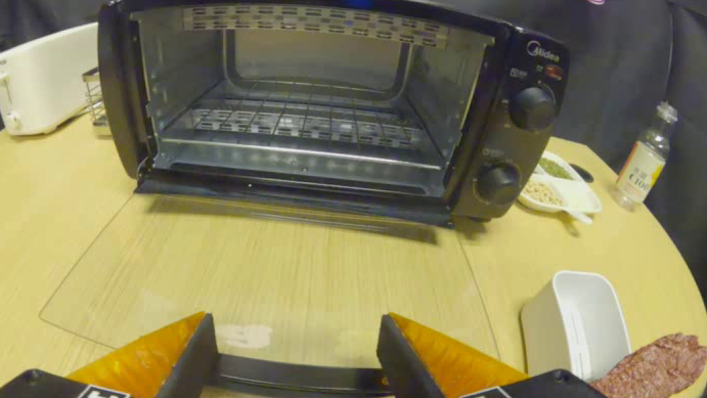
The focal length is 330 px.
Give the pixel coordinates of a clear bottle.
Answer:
[645, 159]

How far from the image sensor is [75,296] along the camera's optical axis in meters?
0.159

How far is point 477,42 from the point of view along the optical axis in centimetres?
19.8

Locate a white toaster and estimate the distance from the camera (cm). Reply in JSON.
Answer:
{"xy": [41, 77], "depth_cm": 26.0}

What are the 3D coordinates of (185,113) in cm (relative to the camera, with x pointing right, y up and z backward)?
(-16.1, 9.8, -28.2)

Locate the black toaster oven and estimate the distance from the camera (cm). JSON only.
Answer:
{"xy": [506, 77], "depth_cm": 19.5}

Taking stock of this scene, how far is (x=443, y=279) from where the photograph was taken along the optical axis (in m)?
0.244

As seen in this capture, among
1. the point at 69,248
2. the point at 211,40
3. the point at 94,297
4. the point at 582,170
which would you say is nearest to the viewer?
the point at 94,297

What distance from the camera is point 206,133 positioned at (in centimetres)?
28.6

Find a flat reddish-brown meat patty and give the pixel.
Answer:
[655, 368]

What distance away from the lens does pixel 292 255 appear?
24.1 centimetres

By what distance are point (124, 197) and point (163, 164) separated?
0.209 ft

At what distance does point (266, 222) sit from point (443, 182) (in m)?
0.154

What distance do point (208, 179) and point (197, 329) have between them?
0.168m

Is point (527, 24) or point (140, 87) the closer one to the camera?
point (140, 87)

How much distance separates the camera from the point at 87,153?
30.1 cm

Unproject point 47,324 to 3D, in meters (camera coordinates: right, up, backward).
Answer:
(-0.201, -0.102, -0.131)

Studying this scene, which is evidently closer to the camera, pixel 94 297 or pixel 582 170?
pixel 94 297

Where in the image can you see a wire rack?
(297, 123)

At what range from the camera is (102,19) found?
0.147 m

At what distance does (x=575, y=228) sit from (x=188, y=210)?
0.423 metres

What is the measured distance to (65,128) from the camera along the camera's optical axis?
341mm

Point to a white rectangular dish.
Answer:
[578, 322]
